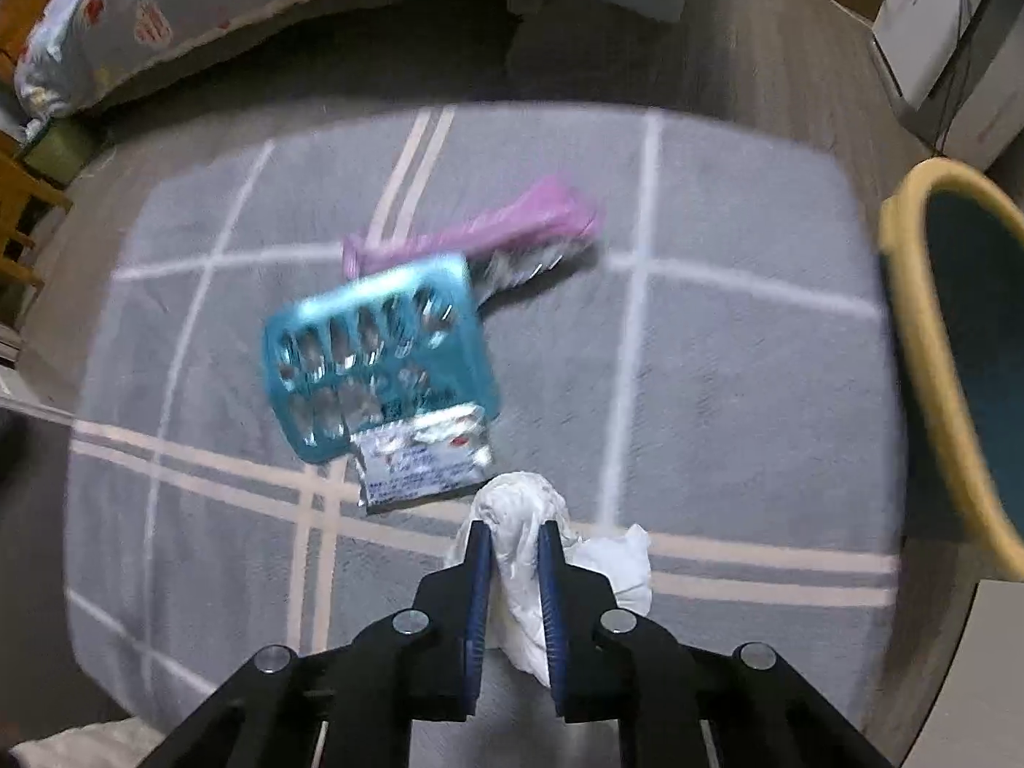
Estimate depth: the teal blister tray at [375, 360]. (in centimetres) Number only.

17.1

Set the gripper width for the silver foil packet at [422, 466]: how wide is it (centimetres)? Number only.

3.4

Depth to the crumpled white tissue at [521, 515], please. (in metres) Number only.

0.118

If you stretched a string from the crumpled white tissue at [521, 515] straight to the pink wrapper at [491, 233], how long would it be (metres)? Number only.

0.113

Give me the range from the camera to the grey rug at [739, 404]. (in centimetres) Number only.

16.6

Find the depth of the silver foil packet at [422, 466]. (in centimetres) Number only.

17.2

